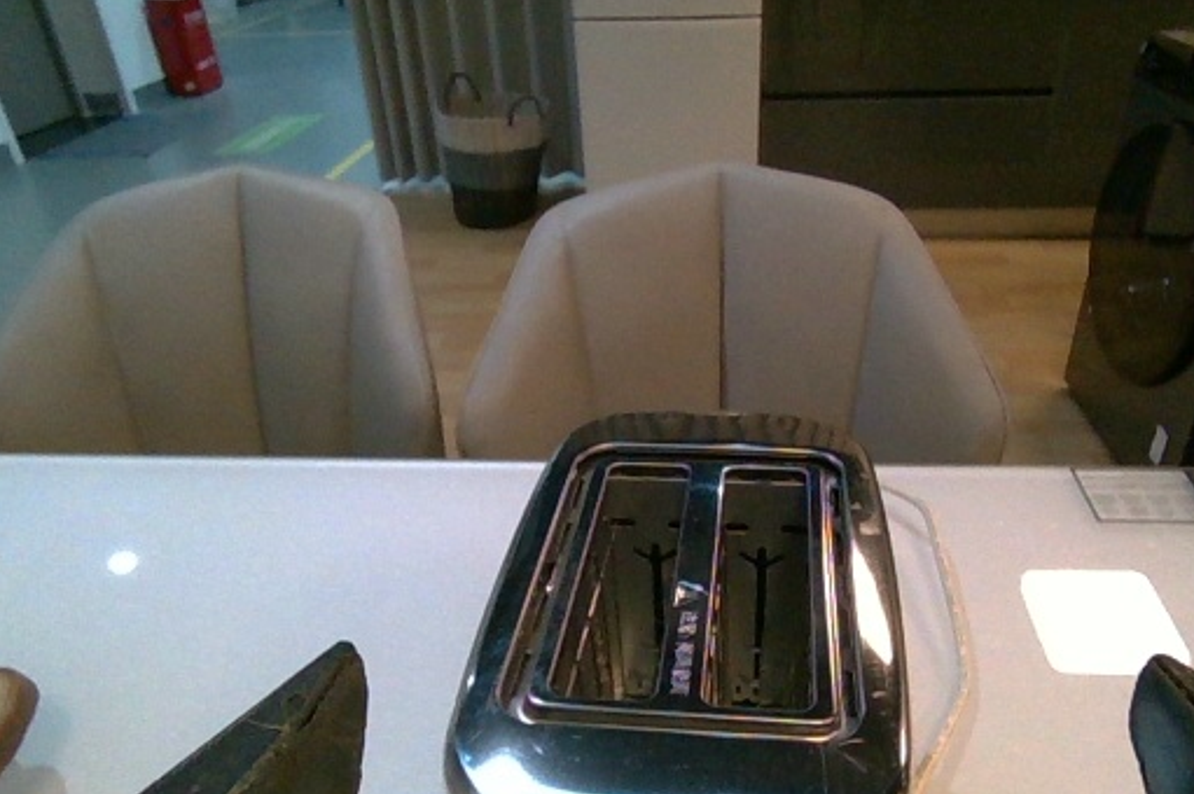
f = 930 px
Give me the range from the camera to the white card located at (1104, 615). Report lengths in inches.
24 in

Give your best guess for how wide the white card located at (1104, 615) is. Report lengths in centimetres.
9 cm

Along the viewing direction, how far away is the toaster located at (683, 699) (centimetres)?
31 cm

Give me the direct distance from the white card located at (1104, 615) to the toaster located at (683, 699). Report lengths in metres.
0.42 m

